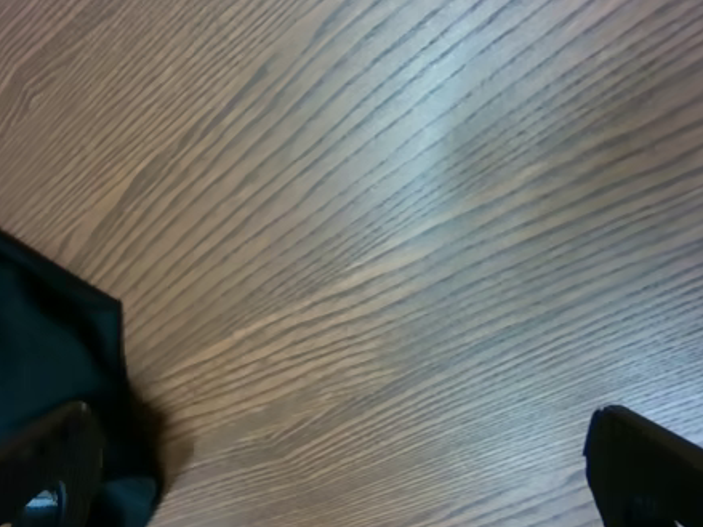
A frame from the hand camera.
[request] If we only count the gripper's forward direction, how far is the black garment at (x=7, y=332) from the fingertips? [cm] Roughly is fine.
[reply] The axial distance from the jaws to the black garment is 25 centimetres.
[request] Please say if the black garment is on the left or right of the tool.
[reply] To center on the black garment, the arm must translate left.
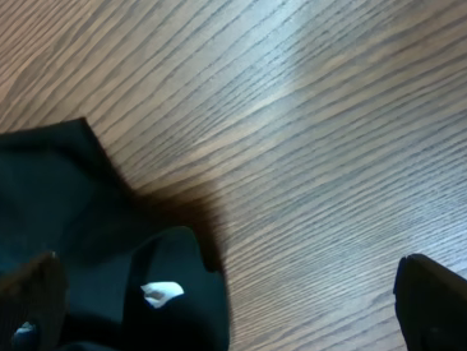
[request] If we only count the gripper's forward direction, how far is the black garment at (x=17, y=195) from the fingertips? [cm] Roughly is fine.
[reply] The axial distance from the jaws to the black garment is 18 centimetres.
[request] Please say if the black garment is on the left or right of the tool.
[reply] To center on the black garment, the arm must translate left.
